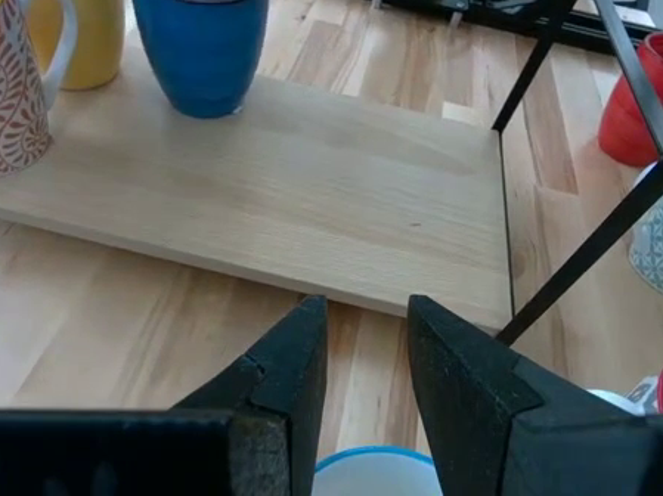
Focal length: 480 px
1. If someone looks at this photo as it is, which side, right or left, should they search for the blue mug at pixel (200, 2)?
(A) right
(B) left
(B)
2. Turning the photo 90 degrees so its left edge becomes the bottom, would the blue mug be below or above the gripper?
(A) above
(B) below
(B)
